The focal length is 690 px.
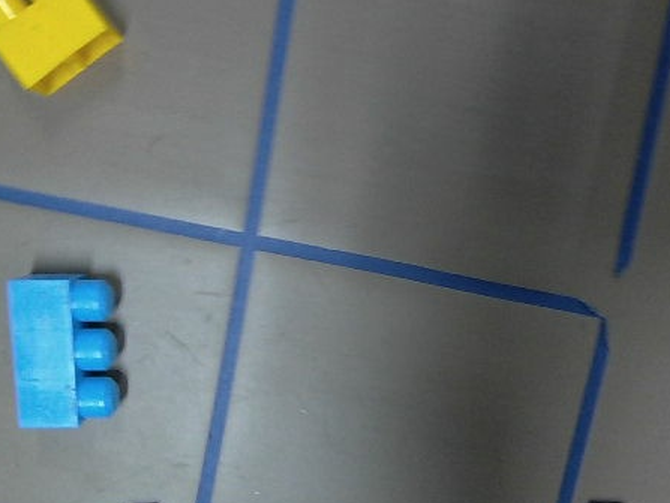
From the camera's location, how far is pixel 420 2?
440 millimetres

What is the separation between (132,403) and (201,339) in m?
0.065

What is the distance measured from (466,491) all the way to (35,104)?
383 millimetres

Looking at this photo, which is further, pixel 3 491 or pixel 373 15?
pixel 3 491

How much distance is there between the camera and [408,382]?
464 mm

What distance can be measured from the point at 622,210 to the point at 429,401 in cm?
17.8

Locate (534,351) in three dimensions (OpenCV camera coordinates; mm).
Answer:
(132, 66, 463)

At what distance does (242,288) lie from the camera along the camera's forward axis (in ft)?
1.499

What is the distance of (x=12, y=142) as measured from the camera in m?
0.445

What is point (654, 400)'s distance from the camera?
1.532 feet

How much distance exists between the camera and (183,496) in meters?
0.471

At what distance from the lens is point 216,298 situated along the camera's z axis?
1.501 feet

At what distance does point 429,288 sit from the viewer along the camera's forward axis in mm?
458

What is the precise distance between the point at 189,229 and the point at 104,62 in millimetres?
119

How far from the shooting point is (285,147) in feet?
1.470

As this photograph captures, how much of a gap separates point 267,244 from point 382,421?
0.142 m

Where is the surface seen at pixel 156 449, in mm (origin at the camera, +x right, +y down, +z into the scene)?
(-121, 135, 468)

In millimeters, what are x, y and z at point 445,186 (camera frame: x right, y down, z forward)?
(72, -42, 452)

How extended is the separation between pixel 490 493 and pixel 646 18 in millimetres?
326
